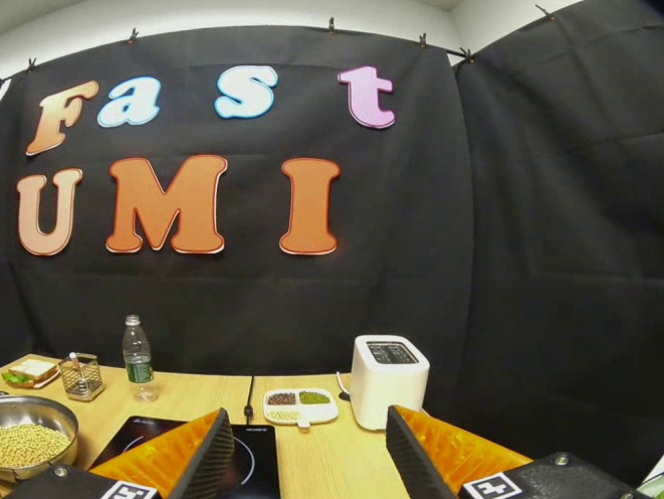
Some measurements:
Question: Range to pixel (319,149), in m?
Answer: Pixel (319,149) sits about 0.969 meters away.

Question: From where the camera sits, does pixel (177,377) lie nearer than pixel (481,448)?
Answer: No.

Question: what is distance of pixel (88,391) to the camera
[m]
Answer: It's 0.512 meters away.

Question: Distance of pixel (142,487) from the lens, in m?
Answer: The camera is 0.057 meters from pixel (142,487).

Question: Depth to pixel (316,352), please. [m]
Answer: Roughly 0.927 meters.

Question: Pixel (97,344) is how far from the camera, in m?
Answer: That's 0.767 meters.

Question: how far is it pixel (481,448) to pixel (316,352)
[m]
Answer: Roughly 0.882 meters in a straight line.

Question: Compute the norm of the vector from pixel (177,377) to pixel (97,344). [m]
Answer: They're about 0.309 meters apart.

